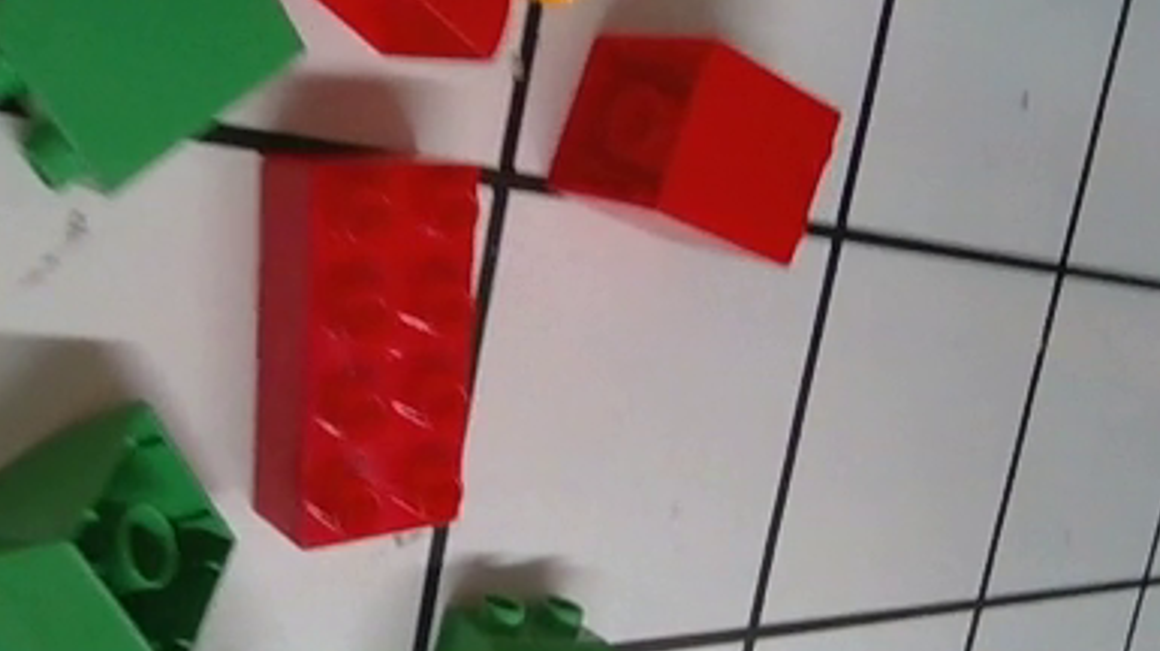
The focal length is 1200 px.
Horizontally in the image, the red lego located at column 366, row 236 is, relative to the green lego located at column 131, row 37, to the right.
For the green lego located at column 131, row 37 versus the red lego located at column 366, row 236 in the camera frame, the vertical direction is up.
